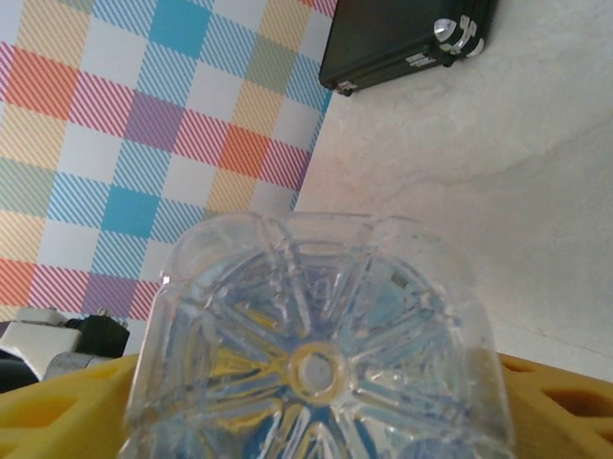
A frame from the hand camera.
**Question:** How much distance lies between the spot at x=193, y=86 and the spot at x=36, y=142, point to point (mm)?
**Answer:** ~276 mm

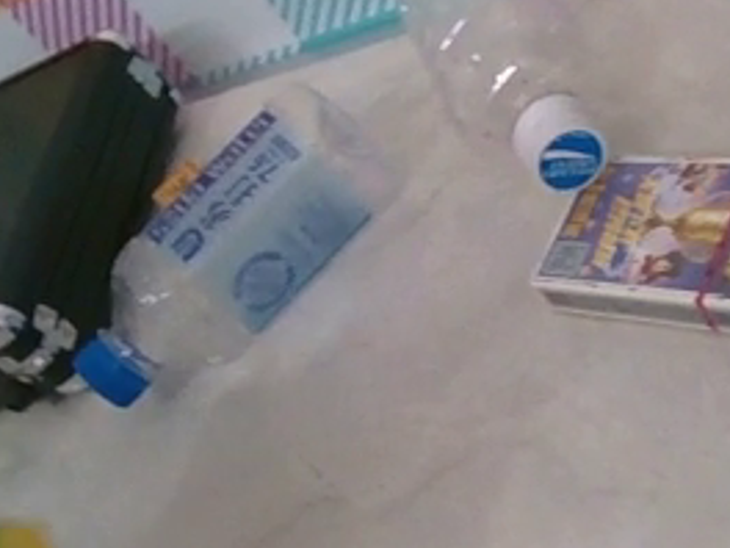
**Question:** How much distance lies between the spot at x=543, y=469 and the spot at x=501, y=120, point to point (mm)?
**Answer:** ~134 mm

